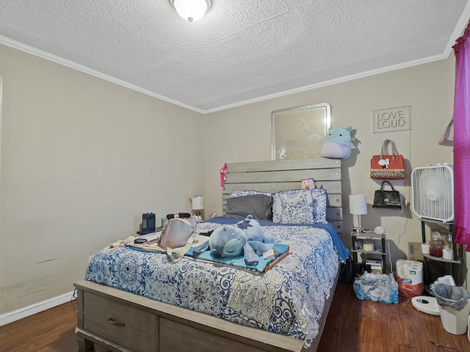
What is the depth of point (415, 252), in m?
2.89
